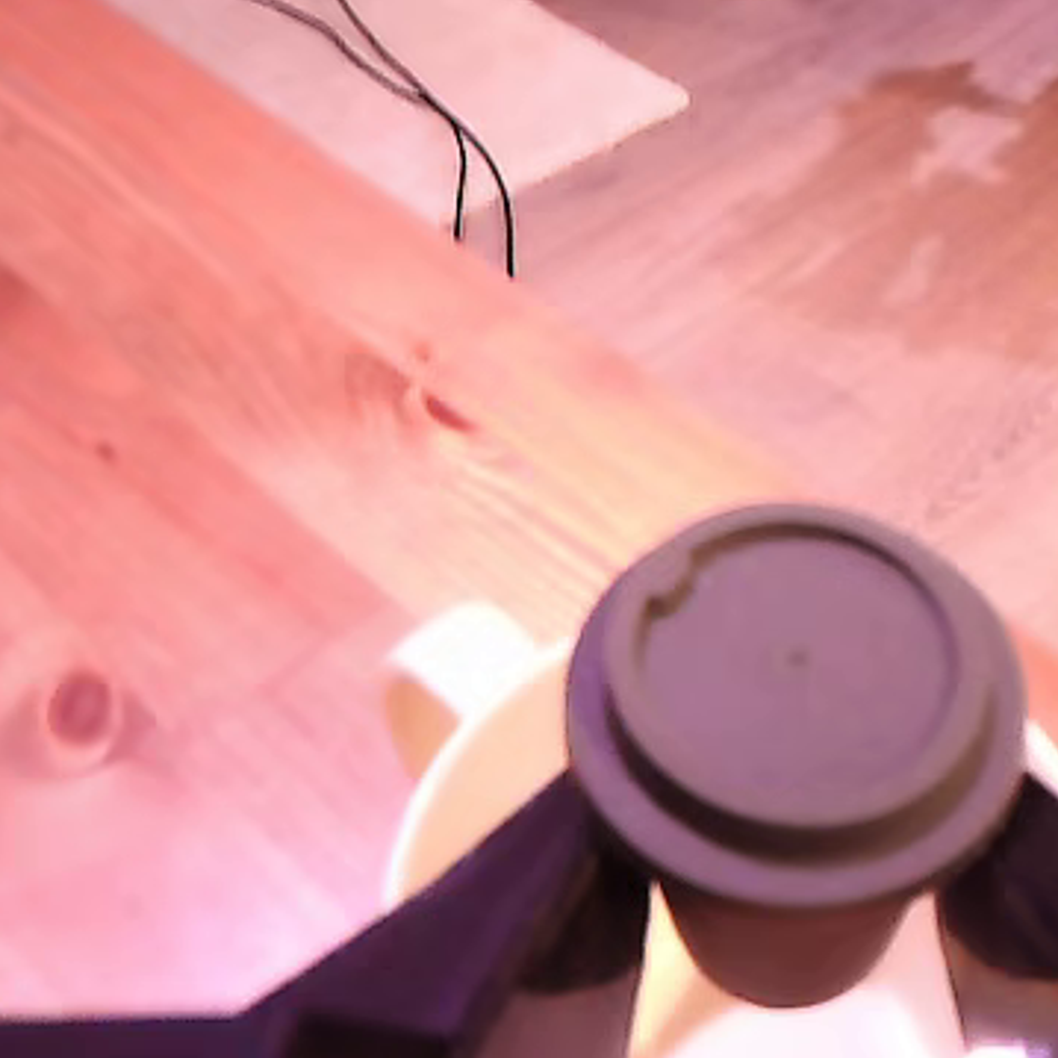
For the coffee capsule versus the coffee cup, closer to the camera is the coffee capsule.
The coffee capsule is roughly 35 millimetres across.
